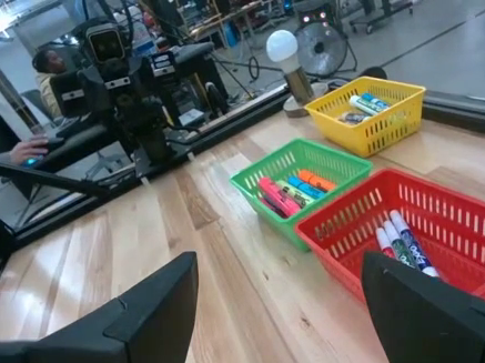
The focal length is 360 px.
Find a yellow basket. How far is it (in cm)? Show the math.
Location: (375, 133)
Endpoints: (325, 136), (423, 87)
Apparent size = √((423 − 325)² + (136 − 87)²) = 110 px
Real size ≈ 14.6 cm
Distance = focal length × real size / apparent size = 360 × 14.6 / 110 = 47.8 cm
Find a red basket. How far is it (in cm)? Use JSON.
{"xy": [484, 243], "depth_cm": 26.8}
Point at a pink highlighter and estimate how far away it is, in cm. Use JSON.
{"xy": [282, 201], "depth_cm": 41.6}
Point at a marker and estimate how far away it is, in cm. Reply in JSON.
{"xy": [420, 259], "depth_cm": 29.1}
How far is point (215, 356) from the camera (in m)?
0.313
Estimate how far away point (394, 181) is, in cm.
33.4
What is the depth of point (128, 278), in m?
0.473
